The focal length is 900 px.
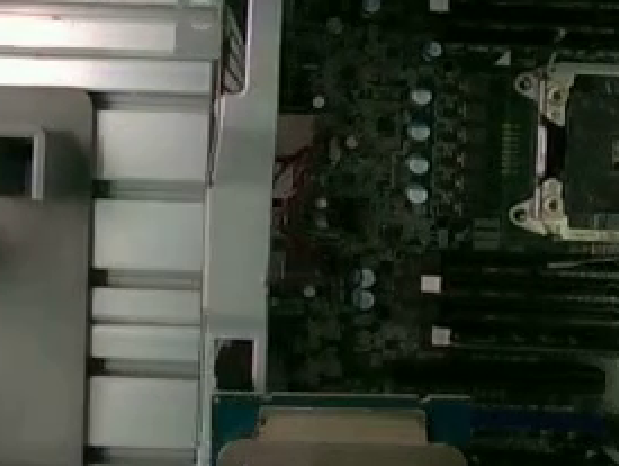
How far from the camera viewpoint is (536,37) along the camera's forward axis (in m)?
0.375

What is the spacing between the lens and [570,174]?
37.9 cm

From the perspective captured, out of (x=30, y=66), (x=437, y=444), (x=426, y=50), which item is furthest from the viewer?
(x=30, y=66)

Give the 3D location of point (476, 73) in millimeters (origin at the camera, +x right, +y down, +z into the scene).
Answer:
(70, -68, 375)

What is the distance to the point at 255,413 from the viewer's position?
0.168 meters

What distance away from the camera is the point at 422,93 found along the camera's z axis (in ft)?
1.213

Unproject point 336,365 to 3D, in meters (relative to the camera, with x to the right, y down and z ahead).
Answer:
(0.011, 0.056, 0.385)

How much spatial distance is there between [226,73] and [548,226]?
0.625 feet

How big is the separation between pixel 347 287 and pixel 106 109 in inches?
5.26

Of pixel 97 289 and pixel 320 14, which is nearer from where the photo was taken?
pixel 320 14

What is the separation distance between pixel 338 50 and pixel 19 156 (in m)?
0.143

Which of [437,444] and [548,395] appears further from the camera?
[548,395]

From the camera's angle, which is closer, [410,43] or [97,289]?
[410,43]

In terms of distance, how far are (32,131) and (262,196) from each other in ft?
0.529

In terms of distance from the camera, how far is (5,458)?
40.0cm

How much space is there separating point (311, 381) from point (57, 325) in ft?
0.378

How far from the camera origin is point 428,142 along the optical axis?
1.238 feet

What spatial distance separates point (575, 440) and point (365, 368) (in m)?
0.088

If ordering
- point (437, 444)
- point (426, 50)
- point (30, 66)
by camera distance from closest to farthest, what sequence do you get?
point (437, 444)
point (426, 50)
point (30, 66)

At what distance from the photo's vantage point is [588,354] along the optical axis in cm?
38.7

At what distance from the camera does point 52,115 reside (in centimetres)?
39.1

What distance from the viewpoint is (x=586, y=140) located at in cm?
37.8

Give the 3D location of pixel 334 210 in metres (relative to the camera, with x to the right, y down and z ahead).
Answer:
(0.010, -0.010, 0.378)
